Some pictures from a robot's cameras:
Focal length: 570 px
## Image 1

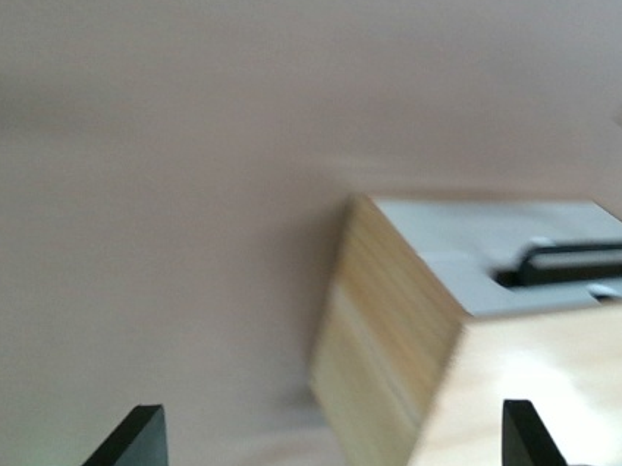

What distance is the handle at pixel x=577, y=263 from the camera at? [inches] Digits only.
19.6
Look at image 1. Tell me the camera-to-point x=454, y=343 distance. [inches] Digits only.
16.8
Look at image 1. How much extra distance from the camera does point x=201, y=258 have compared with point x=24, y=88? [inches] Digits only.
5.1
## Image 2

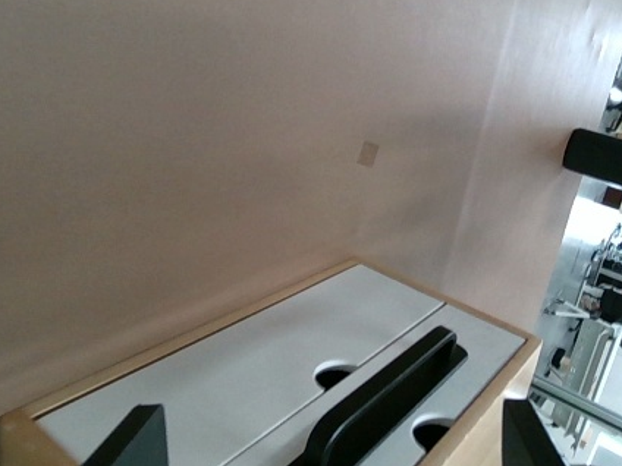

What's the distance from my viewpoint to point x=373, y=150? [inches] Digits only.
21.8
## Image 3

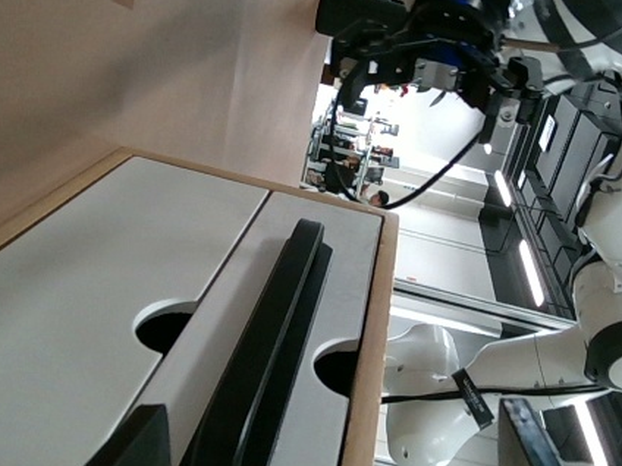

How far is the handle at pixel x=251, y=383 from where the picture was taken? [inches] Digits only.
7.9
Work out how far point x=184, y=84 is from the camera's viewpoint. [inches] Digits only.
20.1
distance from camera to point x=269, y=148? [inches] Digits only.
39.0
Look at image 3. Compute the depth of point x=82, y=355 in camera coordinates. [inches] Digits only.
9.7
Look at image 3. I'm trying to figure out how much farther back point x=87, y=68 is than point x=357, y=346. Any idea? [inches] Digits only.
2.7
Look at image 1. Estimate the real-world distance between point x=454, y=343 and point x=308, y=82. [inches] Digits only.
9.8
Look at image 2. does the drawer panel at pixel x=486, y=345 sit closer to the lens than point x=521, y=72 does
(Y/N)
Y
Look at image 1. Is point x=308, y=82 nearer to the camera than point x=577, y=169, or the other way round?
point x=308, y=82
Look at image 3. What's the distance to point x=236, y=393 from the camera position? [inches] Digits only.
7.7
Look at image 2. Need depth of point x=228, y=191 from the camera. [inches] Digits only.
16.6
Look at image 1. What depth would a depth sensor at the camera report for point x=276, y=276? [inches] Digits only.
23.4
